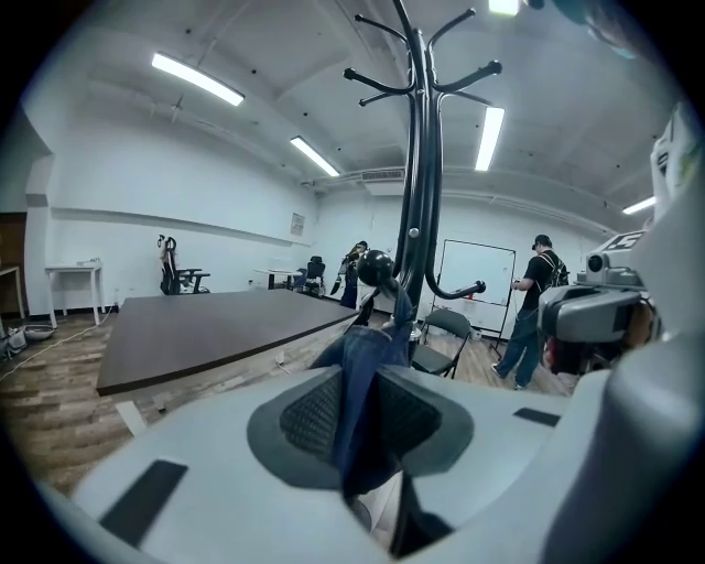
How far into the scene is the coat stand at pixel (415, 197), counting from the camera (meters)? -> About 0.18 m from the camera.
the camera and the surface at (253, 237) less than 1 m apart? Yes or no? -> No.
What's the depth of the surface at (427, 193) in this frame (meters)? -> Roughly 0.18 m.
